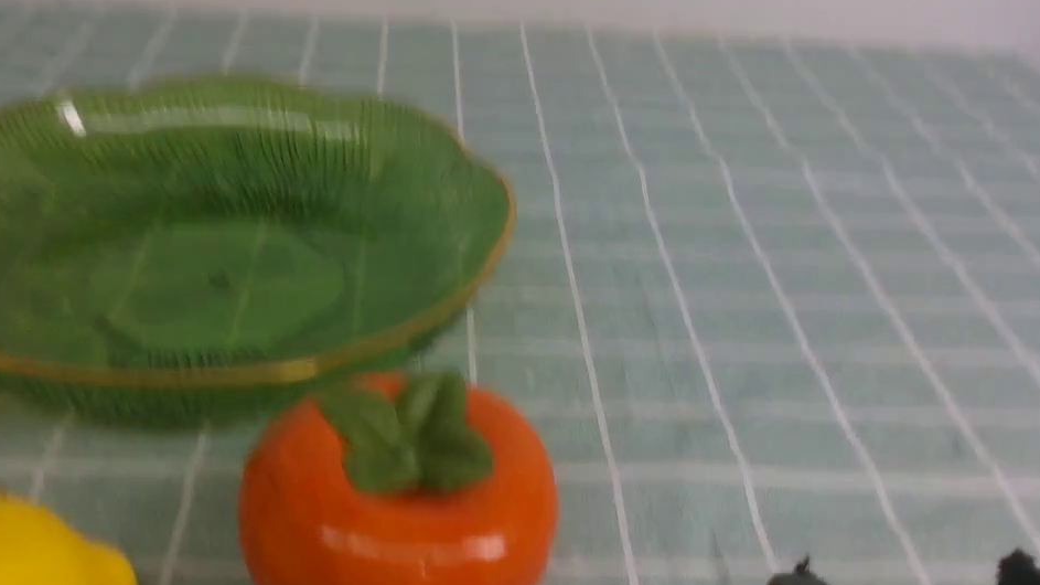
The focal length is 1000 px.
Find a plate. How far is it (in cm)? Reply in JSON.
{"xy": [184, 245], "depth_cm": 45.3}
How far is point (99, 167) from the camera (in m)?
0.473
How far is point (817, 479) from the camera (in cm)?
36.1
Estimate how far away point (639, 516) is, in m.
0.339
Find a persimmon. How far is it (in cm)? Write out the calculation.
Pixel: (399, 493)
Edges: (239, 517), (557, 517)
Span in pixels = 557 - 239 = 318 px
True span ≈ 8.5 cm
Depth = focal length · true span / span in pixels = 1000 · 8.5 / 318 = 26.7 cm
